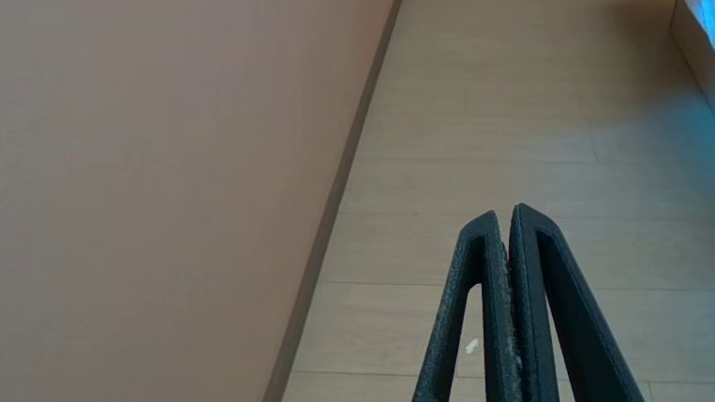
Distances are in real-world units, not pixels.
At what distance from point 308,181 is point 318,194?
5.4 cm

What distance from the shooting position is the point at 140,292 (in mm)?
603

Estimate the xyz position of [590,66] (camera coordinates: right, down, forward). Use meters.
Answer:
(0.650, -0.378, 1.658)

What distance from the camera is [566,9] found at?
1.97m

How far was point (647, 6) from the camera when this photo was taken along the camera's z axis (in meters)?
1.93

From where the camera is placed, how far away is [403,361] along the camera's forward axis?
959mm

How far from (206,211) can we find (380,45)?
1151 millimetres

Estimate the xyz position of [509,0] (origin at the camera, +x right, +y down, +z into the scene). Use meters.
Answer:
(0.518, -0.677, 2.073)

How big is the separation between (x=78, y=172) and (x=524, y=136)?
1.10 meters

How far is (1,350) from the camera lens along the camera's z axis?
441 millimetres

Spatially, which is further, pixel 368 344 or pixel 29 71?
pixel 368 344

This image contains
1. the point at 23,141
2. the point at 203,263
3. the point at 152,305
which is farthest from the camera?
the point at 203,263

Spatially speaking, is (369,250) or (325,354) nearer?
(325,354)

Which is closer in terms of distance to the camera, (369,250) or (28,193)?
(28,193)

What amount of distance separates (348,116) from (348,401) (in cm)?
68.6

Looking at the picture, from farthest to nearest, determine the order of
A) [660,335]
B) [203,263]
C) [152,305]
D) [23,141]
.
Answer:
[660,335]
[203,263]
[152,305]
[23,141]

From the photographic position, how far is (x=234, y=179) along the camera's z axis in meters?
0.81

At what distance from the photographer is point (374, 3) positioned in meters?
1.68

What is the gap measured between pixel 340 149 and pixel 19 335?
90.8 centimetres

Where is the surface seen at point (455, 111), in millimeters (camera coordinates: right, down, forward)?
(252, -225, 1544)

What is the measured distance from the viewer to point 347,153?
1.39 m

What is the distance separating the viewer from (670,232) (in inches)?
43.56

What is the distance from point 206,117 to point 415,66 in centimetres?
110.6
